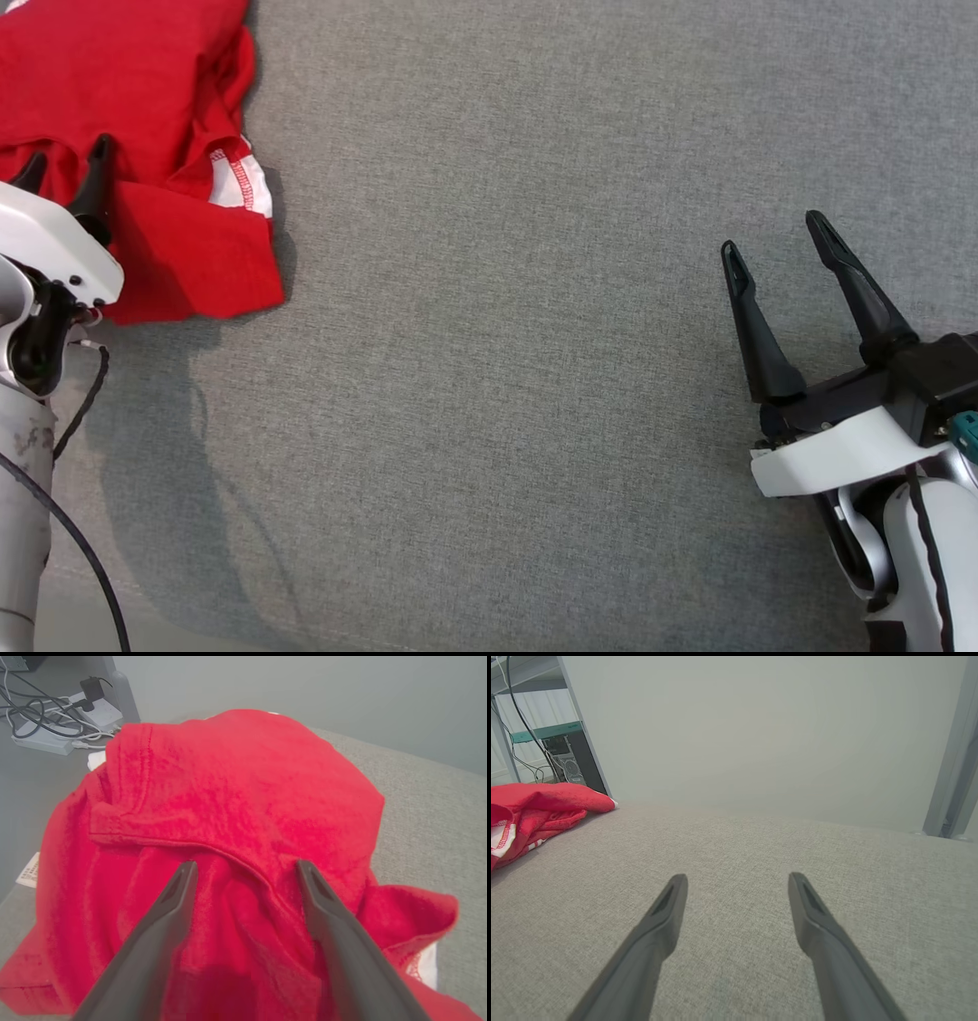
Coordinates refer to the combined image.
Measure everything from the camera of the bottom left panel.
What's nearer the camera in this picture, the power strip @ <44, 739> or the grey metal leg @ <121, 691>?
The grey metal leg is closer.
Tell me how far into the scene the surface at <337, 725> sits, measured from the camera. A rough figure will do.
19 in, roughly.
For the surface at <40, 979> and the surface at <5, 717>, whose distance to the camera is larger?
The surface at <5, 717> is the more distant one.
Tell which is farther away: the surface at <35, 679> or the surface at <17, 736>.
Probably the surface at <35, 679>.
